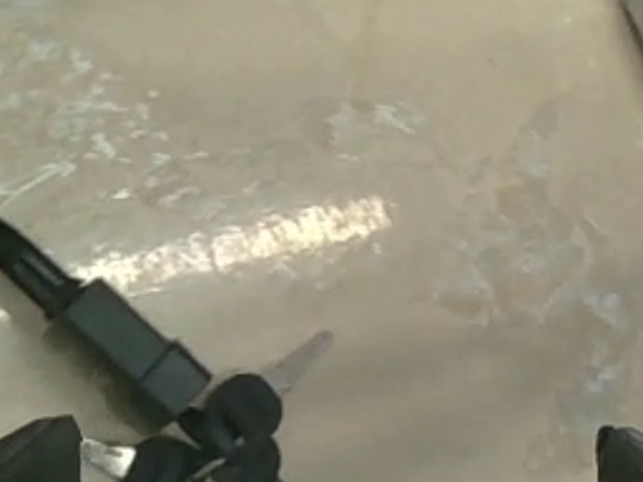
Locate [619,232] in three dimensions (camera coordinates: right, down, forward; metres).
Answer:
(0.141, -0.004, 0.455)

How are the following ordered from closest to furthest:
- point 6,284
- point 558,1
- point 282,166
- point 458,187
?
point 6,284 < point 282,166 < point 458,187 < point 558,1

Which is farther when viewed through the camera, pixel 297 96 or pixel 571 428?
pixel 571 428

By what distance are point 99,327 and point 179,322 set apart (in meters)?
0.07

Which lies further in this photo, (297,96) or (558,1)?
(558,1)

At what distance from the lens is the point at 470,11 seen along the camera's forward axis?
0.44 m

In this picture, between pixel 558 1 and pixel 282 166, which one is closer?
pixel 282 166

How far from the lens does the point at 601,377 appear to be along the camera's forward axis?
437 mm

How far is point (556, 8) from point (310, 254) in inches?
7.04

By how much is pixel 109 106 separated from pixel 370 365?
0.14 m

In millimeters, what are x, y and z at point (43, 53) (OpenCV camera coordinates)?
(-99, -67, 361)

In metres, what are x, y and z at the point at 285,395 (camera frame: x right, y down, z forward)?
(-0.014, 0.059, 0.375)

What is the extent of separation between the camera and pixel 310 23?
40.7cm

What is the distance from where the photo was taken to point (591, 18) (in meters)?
0.47

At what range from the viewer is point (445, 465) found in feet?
1.30

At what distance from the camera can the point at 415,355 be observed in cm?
40.1

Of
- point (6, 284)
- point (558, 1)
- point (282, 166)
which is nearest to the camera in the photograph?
point (6, 284)

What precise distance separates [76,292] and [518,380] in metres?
0.20

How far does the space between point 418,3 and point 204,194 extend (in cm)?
13.3

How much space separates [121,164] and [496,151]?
6.52 inches

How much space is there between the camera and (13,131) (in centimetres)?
35.2

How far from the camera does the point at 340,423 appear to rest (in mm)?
382

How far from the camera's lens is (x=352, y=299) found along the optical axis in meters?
0.39
